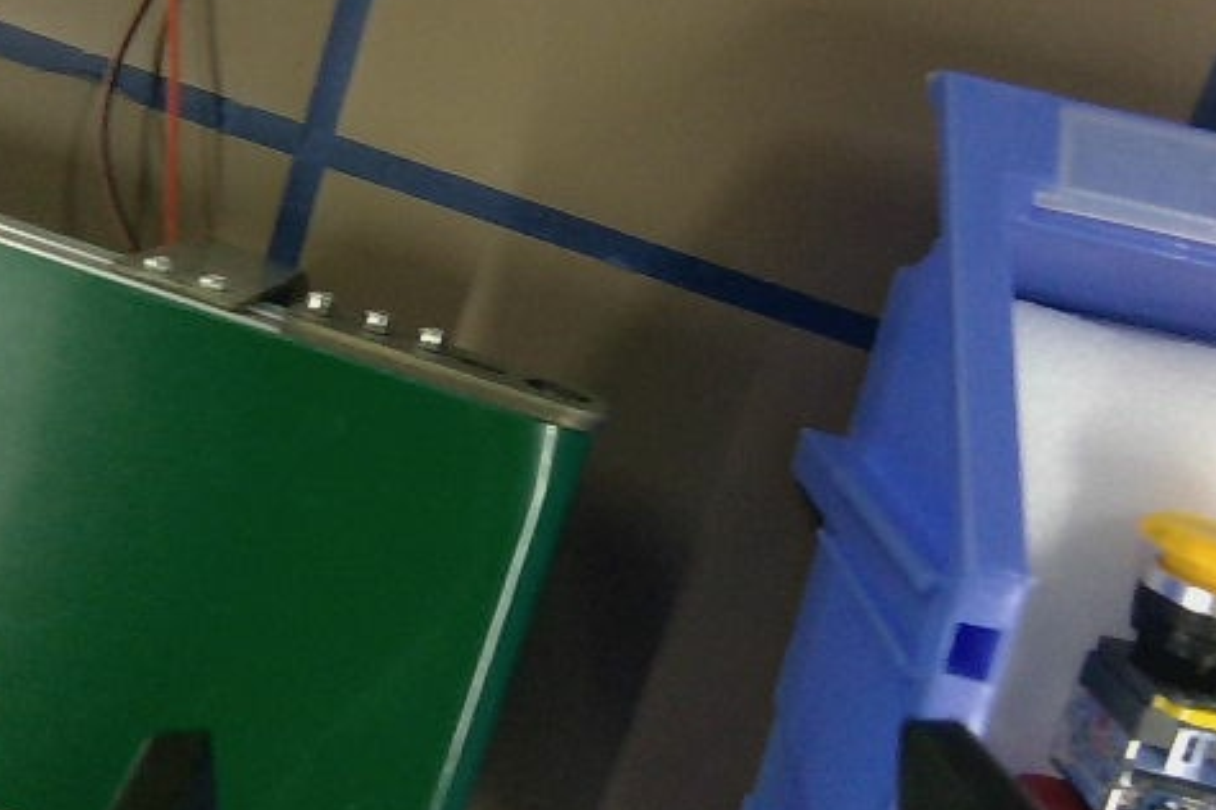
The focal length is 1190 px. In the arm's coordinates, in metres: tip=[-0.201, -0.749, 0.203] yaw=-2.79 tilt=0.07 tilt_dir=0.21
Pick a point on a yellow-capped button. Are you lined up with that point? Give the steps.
Yellow-capped button: pixel (1181, 667)
Spot straight below the gripper: (552, 508)
Offset right in the image ≈ 0.158 m
Offset up in the image ≈ -0.046 m
Image right, in the arm's axes = (cos(yaw), sin(yaw)) = (cos(-2.79), sin(-2.79)) = (-0.939, -0.344)
Image up, in the arm's axes = (-sin(yaw), cos(yaw)) = (0.344, -0.939)
Move = offset right · image right + offset up · image up = 0.158 · (-0.939, -0.344) + (-0.046) · (0.344, -0.939) = (-0.164, -0.011) m
Target = tip + move = (-0.201, -0.749) + (-0.164, -0.011) = (-0.365, -0.760) m
Length of the move = √((-0.164)² + (-0.011)²) = 0.164 m
Lined up (within 0.02 m)? 0.164 ≥ 0.02, so no
